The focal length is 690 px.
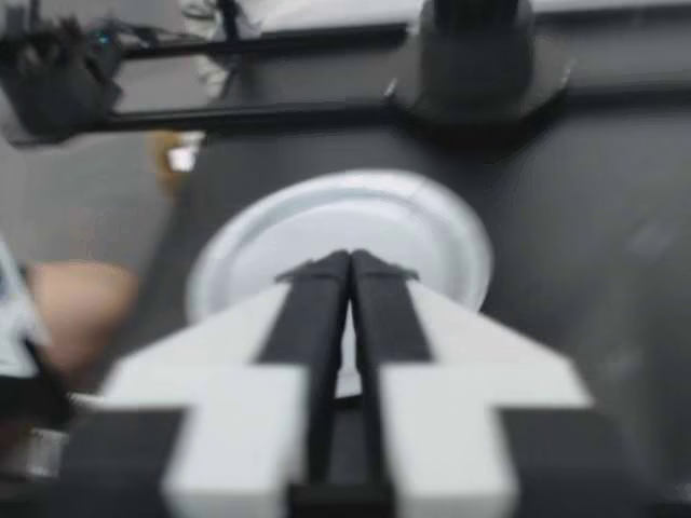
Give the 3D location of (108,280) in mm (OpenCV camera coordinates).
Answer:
(-222, 10, 654)

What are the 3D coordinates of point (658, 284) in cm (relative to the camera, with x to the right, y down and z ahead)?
(26.7, 1.3, 58.0)

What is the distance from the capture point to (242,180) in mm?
742

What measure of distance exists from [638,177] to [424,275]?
24.4cm

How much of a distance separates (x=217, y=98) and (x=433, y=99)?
0.886 feet

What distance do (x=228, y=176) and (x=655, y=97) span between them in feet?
1.553

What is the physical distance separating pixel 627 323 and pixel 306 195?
32.4 centimetres

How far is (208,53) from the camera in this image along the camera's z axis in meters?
0.902

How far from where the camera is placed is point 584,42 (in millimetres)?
832

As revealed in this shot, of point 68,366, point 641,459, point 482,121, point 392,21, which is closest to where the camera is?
point 641,459

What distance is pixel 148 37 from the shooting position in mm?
882

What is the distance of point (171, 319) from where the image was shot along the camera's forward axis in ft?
2.017

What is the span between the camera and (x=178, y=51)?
88.3 cm

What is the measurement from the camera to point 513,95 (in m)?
0.741

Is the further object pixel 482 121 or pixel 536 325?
pixel 482 121

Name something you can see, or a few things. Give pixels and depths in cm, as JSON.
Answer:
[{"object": "plate", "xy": [346, 231], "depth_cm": 66.2}]

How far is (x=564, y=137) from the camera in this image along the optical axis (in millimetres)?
724

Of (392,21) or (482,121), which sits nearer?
(482,121)
